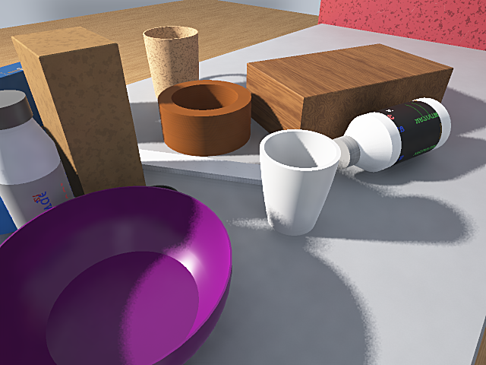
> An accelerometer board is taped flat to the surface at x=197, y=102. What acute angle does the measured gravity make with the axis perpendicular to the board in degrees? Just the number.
90
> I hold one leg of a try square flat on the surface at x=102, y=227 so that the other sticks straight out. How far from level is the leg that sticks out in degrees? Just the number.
30
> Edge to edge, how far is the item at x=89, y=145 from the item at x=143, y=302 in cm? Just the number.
3.3
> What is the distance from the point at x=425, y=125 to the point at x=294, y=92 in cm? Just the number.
13.3
